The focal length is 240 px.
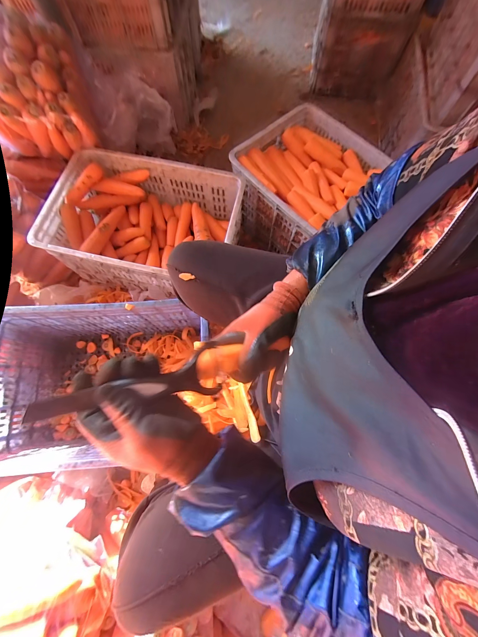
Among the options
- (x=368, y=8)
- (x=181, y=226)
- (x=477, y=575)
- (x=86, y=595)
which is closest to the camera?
(x=477, y=575)

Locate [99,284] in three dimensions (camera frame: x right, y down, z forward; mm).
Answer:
(-492, -121, 862)

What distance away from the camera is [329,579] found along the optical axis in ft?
0.696

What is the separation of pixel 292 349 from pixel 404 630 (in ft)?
0.682

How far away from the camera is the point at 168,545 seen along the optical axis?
0.296 m

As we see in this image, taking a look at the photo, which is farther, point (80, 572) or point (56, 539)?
point (56, 539)

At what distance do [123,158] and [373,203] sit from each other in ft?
2.638

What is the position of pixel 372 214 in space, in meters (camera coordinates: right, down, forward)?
(0.167, -0.130, 0.306)

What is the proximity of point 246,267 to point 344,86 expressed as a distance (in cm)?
148.2

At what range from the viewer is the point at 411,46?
98.6cm

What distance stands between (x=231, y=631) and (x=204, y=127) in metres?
1.858

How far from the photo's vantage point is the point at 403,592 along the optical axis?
169 mm

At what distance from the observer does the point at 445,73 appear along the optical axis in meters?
0.777

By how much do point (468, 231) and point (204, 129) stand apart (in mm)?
1466

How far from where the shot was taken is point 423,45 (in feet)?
3.087

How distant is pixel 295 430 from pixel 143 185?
37.20 inches

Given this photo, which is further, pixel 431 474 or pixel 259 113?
pixel 259 113

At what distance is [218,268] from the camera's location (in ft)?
1.457

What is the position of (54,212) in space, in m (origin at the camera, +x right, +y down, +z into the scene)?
(-0.538, -0.310, 0.712)

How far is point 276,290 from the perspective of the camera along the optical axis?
1.044 feet

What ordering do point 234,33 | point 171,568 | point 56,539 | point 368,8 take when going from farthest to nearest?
point 234,33, point 368,8, point 56,539, point 171,568

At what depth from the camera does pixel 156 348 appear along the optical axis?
81.4cm

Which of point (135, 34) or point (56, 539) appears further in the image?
point (135, 34)
